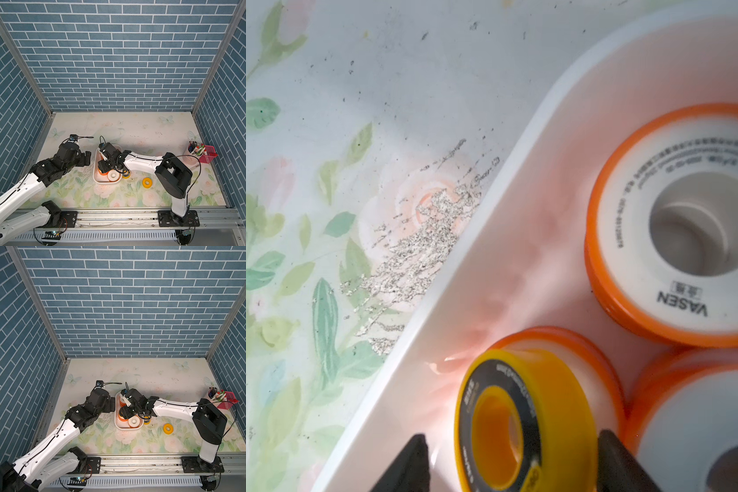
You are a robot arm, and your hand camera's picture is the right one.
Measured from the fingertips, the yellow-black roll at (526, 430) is 17 mm away.
